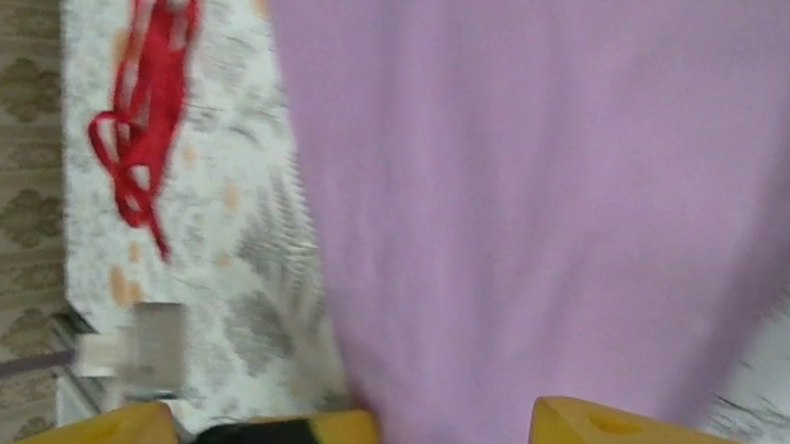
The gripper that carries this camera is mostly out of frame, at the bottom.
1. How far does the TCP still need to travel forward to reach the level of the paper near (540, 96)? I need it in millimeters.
134mm
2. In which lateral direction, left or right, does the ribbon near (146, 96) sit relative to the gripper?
Left
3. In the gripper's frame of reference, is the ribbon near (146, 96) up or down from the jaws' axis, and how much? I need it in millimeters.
Down: 39mm
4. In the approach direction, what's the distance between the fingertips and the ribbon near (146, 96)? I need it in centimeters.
34.5cm
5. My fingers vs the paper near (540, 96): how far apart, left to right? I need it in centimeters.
Right: 6.8cm
